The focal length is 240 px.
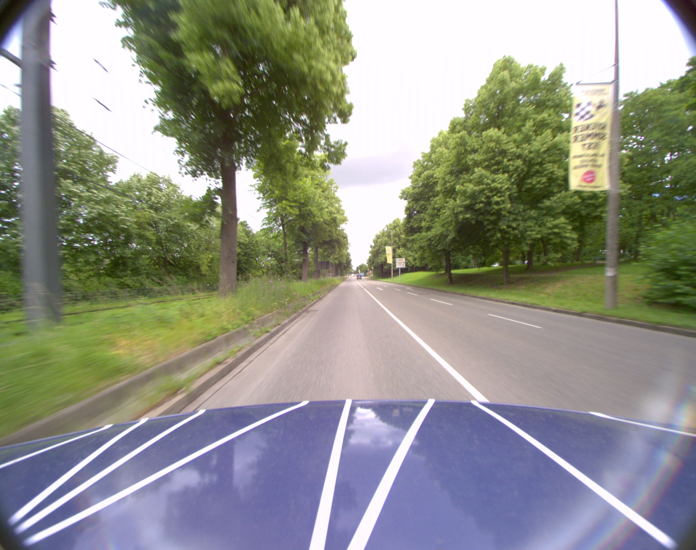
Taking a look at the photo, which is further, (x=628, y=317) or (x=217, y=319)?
(x=628, y=317)

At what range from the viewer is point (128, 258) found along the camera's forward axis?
2214cm

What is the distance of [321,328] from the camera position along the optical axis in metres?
7.81

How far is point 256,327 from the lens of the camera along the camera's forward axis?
6.54m

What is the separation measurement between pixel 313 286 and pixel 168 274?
19259mm

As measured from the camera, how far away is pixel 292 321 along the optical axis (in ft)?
28.2

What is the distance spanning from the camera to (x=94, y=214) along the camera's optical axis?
16852mm

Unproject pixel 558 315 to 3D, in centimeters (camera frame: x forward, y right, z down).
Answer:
(925, 791, 144)

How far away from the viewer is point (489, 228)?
49.4 ft

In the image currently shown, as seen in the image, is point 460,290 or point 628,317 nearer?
point 628,317

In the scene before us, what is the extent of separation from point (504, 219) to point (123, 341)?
1766 centimetres

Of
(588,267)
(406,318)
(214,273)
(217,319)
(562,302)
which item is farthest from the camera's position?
(214,273)

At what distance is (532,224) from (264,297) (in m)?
15.3

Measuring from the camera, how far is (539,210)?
15.0 metres

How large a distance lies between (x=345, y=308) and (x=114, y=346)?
8.98 meters

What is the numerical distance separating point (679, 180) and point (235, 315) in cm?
3369

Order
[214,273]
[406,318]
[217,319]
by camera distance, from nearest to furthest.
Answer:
[217,319], [406,318], [214,273]

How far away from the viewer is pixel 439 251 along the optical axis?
2644cm

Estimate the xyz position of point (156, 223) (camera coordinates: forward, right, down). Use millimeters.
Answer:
(25004, -19743, -5548)

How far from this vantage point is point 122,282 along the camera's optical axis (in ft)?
68.2

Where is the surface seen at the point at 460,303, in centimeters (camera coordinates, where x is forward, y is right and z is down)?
(1290, 587, 137)

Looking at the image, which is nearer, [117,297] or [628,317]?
[628,317]

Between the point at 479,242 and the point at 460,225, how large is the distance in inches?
189
